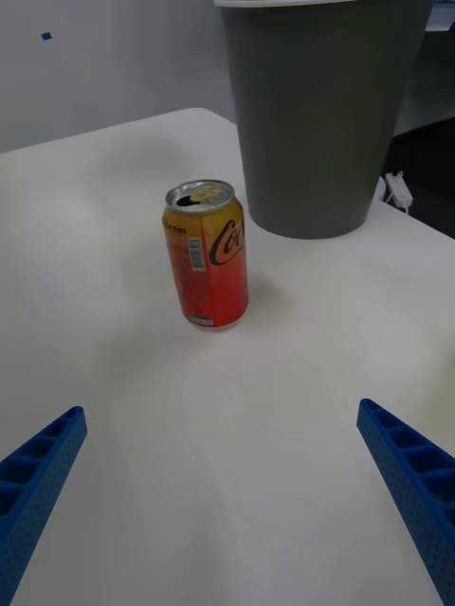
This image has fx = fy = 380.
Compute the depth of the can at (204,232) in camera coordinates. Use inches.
Estimated at 10.9 inches.
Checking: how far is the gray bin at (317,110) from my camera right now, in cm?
That's 34.2 centimeters.
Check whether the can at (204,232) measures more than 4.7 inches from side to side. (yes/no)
no
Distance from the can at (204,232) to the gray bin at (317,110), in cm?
roughly 17.5 centimeters
